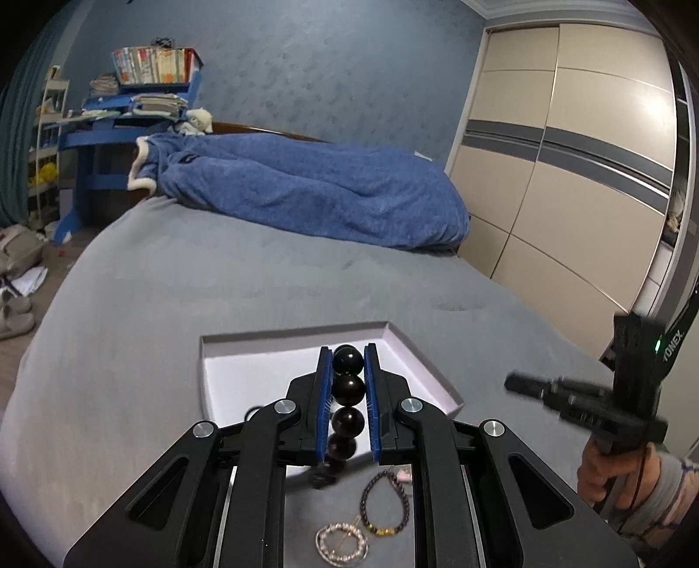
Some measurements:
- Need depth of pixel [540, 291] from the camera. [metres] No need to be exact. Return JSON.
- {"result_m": 1.22}
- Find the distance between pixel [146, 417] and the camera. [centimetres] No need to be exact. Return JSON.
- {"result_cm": 20}
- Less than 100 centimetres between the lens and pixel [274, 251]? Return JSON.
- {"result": true}
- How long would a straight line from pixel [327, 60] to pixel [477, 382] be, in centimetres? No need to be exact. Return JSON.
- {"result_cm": 187}
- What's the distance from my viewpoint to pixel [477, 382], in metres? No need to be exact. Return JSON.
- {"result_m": 0.41}
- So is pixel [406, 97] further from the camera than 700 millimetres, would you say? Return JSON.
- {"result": true}
